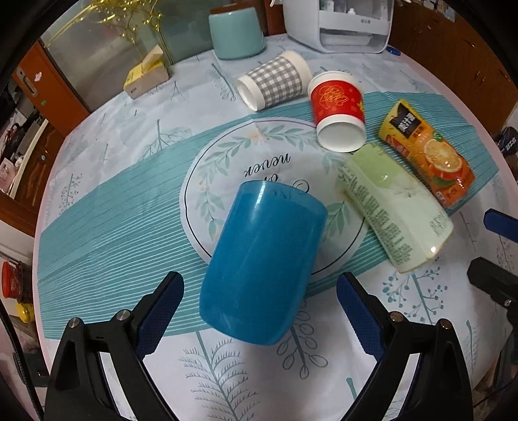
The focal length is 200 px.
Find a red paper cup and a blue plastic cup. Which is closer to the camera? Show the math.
Red paper cup: at (337, 113), depth ≈ 16.2 cm
Blue plastic cup: at (262, 262), depth ≈ 11.6 cm
Compare the depths: 11.6 < 16.2
Answer: blue plastic cup
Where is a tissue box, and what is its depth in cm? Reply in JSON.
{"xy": [147, 72], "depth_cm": 29.3}
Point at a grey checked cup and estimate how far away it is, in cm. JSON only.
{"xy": [275, 82], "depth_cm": 20.0}
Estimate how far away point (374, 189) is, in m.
0.13
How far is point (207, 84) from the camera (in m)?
0.29
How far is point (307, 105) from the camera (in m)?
0.24
